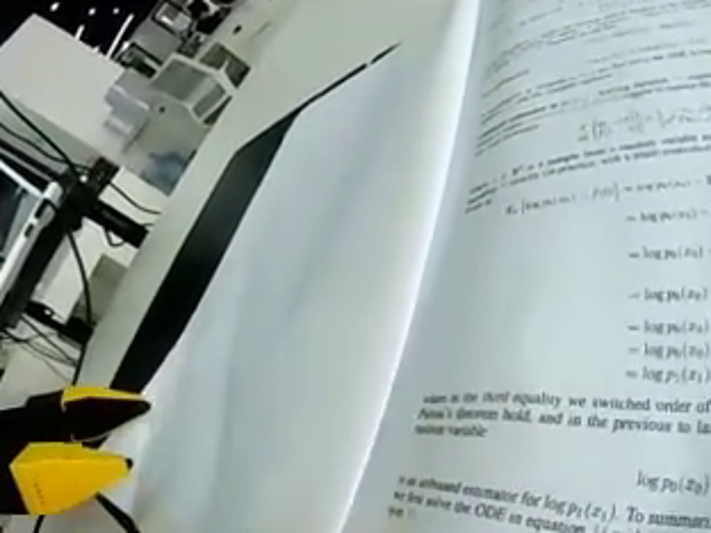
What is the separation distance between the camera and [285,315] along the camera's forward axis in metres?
0.184

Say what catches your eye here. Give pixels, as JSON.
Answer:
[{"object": "printed page", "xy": [666, 242]}]

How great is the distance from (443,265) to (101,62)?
4904 mm

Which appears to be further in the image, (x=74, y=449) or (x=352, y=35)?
(x=352, y=35)

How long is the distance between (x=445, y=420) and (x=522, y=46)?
0.140 m

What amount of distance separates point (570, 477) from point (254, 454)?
104 millimetres

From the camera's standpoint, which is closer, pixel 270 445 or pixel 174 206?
pixel 270 445

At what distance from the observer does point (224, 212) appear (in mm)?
352

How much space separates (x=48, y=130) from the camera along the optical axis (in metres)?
3.656

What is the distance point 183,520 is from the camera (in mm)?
147

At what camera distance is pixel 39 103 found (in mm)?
3493

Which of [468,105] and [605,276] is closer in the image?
[605,276]

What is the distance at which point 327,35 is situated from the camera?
0.469 metres

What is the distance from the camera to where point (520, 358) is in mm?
97

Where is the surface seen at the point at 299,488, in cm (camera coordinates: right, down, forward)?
(-1.3, 5.9, 11.9)

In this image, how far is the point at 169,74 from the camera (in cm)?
294.3

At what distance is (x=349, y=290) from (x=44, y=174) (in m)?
0.446

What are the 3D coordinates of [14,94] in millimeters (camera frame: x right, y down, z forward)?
(-2908, -1728, 3368)
